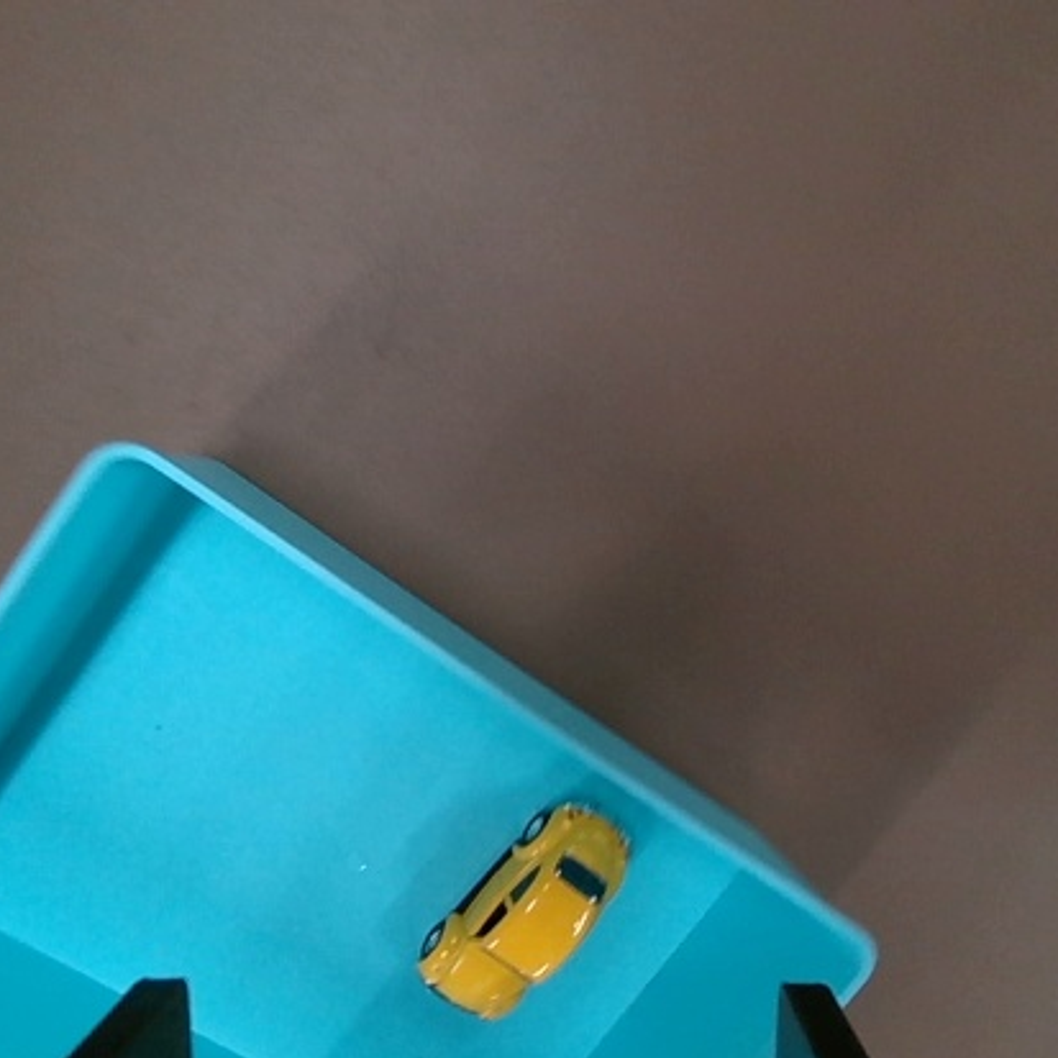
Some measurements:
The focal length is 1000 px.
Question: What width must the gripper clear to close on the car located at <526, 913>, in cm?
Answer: ~5.0 cm.

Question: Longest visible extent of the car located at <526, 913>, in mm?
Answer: ~105 mm.

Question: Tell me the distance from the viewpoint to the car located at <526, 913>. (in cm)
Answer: ~40.9 cm.

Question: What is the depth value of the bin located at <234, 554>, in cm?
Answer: ~39.6 cm.

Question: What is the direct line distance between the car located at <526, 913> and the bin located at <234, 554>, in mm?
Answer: ~188 mm.

